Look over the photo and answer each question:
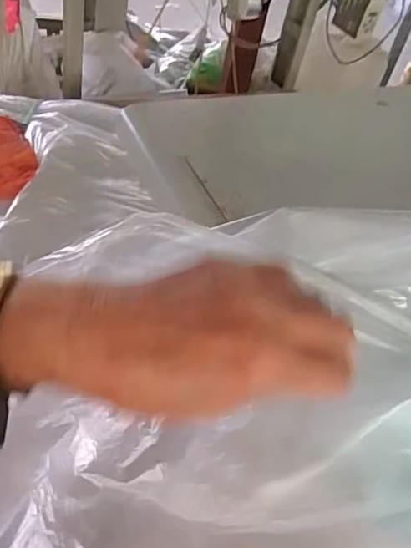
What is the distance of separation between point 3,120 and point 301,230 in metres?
0.806

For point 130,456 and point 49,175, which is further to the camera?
point 49,175

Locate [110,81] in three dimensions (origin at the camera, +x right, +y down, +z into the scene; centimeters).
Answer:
(-36.1, -70.3, 200.5)

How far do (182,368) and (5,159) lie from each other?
2.672ft

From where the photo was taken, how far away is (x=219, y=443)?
35.3cm

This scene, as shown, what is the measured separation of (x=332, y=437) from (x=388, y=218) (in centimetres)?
20.1

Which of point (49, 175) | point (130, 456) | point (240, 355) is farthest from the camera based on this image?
point (49, 175)

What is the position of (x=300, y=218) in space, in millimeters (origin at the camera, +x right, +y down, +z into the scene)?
(72, -42, 451)

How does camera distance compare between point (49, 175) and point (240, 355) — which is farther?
point (49, 175)

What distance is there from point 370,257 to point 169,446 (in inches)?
8.80

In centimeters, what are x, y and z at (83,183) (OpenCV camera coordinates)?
(-21.8, -15.6, 93.4)

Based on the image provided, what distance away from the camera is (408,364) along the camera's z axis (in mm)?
399

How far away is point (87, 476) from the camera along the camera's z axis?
13.39 inches

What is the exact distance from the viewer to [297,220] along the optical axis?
0.450 m

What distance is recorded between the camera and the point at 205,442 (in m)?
0.355

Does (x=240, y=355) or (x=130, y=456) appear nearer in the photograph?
(x=240, y=355)

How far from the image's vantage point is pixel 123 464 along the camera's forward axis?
34.7cm

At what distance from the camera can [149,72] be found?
6.929 ft

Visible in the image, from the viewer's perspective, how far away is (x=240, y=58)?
197.2 cm

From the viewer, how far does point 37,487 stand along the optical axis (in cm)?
35.6

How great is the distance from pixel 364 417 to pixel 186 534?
140 millimetres

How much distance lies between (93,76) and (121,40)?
0.532ft

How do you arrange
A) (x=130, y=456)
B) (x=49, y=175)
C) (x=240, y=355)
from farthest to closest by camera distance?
(x=49, y=175) → (x=130, y=456) → (x=240, y=355)
